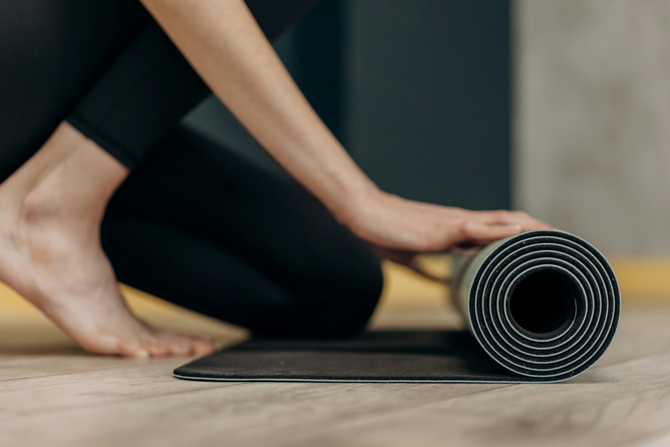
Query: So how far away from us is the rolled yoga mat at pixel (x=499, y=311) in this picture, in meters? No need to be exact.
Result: ~0.71 meters.
